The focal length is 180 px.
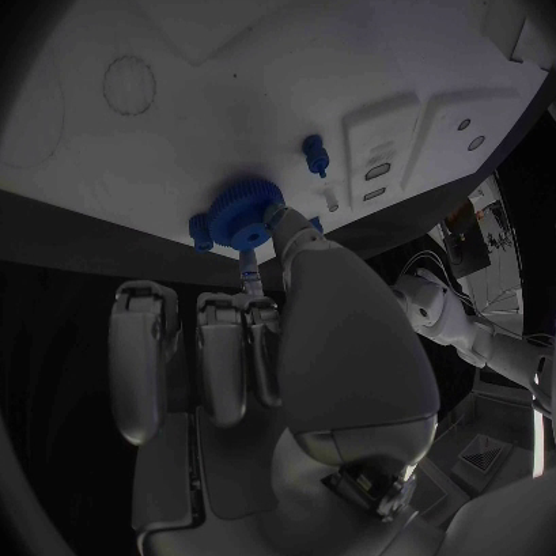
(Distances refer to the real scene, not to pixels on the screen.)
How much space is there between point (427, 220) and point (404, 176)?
325 millimetres

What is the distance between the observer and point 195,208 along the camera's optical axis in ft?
0.430

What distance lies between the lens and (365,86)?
0.069m

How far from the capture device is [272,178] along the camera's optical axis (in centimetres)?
12.8

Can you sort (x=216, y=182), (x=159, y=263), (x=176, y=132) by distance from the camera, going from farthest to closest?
(x=159, y=263) → (x=216, y=182) → (x=176, y=132)

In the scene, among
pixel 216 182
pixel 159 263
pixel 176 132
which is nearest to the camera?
pixel 176 132

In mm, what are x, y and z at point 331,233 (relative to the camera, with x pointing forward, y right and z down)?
(277, 84, -57)

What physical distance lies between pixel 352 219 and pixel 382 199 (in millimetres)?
61

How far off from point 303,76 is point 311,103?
16 millimetres

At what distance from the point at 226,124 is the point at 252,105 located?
1.5cm

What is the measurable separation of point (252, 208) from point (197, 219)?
0.154ft

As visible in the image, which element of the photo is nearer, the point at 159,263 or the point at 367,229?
the point at 159,263

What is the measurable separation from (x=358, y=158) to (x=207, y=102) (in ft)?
0.342

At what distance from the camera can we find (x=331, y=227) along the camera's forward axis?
9.81 inches

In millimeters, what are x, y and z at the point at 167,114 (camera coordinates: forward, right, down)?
(62, -51, -59)

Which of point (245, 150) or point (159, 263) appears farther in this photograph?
point (159, 263)

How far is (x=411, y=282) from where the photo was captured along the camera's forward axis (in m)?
0.325

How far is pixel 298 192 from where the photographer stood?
15.3 centimetres

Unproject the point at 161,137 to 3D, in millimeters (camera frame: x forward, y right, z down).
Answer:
(70, -59, -55)

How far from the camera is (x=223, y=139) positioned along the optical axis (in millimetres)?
86

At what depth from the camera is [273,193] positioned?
125 mm

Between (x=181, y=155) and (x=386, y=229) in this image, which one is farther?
(x=386, y=229)

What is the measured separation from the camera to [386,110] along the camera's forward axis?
0.258 ft
